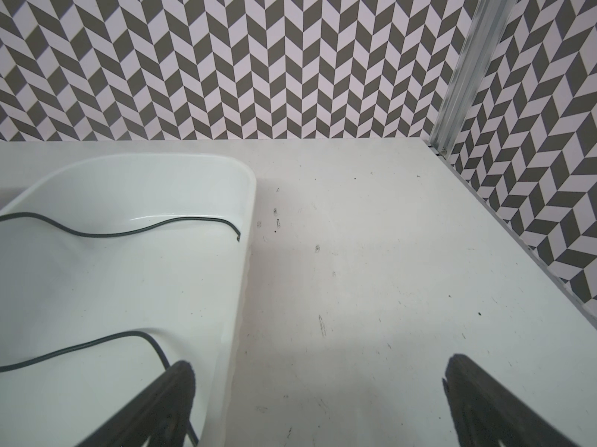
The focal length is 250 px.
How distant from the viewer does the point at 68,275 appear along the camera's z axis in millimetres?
231

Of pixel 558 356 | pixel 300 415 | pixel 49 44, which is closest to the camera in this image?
pixel 300 415

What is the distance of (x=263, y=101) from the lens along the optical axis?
424mm

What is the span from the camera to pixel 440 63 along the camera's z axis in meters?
0.410

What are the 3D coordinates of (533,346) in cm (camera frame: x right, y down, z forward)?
(18.8, 9.3, 18.9)

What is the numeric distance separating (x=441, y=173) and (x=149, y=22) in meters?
0.464

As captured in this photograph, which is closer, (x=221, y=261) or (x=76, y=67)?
(x=221, y=261)

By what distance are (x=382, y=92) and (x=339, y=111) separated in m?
0.076

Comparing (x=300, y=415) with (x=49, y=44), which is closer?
(x=300, y=415)

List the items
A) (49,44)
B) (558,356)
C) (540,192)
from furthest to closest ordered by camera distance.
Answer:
(49,44) > (540,192) > (558,356)

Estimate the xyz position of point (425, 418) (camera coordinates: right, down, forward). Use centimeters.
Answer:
(8.3, 11.9, 15.5)

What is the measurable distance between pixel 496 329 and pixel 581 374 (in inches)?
2.23

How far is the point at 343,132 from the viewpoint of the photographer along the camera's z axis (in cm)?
46.7

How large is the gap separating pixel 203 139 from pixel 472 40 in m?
0.460

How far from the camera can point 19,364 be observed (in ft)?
0.608

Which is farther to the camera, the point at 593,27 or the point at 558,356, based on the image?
the point at 593,27

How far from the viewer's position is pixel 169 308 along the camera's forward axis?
217mm

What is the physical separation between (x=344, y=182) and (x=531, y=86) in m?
0.267

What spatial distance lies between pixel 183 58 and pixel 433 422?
0.488 meters

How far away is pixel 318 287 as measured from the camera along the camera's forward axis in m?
0.234

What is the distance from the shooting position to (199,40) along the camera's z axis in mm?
370

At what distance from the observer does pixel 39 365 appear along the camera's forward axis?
18.5 centimetres

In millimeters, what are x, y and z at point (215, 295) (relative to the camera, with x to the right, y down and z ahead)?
(-74, 62, 226)
